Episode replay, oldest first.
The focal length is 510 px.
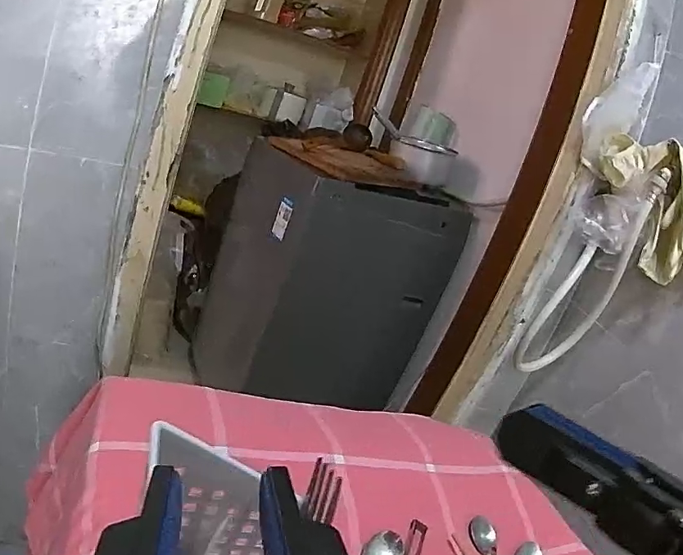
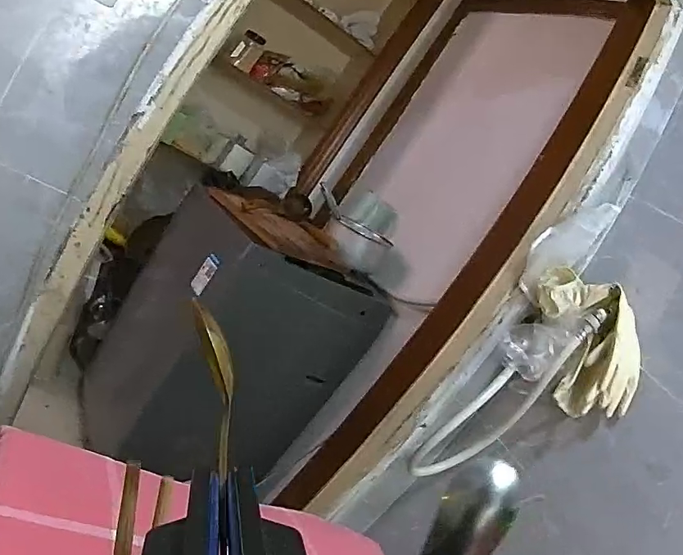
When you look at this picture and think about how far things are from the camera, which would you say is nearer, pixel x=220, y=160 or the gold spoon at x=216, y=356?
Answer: the gold spoon at x=216, y=356
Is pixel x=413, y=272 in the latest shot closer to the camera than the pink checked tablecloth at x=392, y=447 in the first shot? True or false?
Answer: false
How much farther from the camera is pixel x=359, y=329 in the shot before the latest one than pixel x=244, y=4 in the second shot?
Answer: 2.5 feet
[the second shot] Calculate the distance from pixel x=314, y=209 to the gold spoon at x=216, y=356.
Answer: 4.7 feet
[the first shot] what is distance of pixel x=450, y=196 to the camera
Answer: 4.6 feet
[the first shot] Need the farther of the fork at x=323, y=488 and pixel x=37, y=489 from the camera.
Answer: pixel x=37, y=489
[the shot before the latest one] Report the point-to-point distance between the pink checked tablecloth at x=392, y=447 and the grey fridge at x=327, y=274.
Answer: 2.6 feet
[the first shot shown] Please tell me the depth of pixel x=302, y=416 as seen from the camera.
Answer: 1.5 feet
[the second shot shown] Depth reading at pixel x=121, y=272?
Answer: 5.3 feet
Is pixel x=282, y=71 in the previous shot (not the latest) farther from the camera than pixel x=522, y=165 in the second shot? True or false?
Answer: true
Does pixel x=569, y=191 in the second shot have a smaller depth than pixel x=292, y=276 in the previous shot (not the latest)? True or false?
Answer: true
